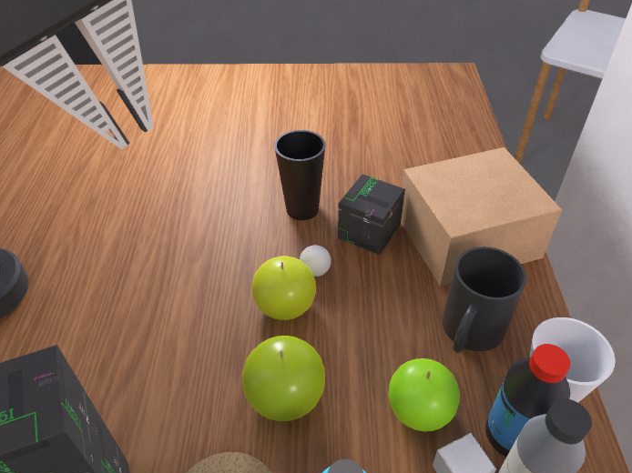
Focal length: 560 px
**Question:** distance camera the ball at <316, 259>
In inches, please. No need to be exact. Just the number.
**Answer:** 27

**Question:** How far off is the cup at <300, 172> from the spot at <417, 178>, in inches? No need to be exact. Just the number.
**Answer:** 6

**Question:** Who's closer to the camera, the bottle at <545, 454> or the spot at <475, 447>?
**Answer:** bottle at <545, 454>

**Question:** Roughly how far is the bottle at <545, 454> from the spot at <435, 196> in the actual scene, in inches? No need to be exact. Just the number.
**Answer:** 13

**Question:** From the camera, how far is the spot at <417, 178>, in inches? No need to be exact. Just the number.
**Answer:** 28

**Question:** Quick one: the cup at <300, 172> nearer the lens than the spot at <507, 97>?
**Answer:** Yes

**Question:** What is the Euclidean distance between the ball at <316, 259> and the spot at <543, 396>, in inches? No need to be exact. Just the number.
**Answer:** 12

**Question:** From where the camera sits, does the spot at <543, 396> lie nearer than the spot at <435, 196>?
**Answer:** Yes

